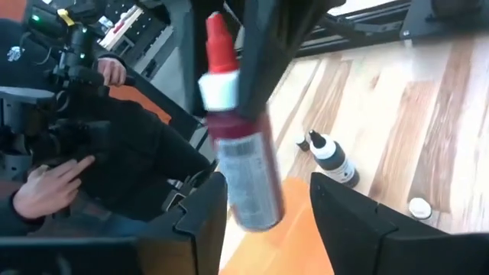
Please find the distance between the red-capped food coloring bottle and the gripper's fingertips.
approx. 26mm
